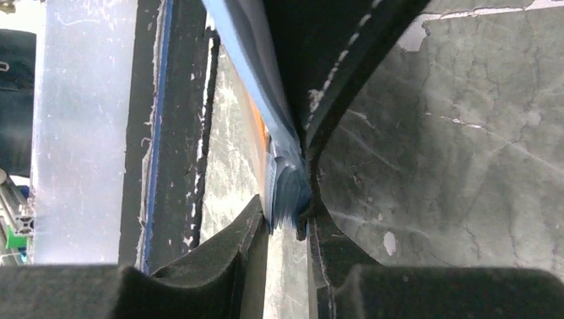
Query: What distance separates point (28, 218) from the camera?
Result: 63.3 cm.
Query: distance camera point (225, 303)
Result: 6.5 cm.
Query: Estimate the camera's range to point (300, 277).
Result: 17.3 cm.
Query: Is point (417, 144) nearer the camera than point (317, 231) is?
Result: Nope.
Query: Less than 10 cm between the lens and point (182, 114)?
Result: Nope.
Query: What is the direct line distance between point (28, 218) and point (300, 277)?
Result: 63.3 cm.
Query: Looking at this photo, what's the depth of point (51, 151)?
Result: 53.8 cm.
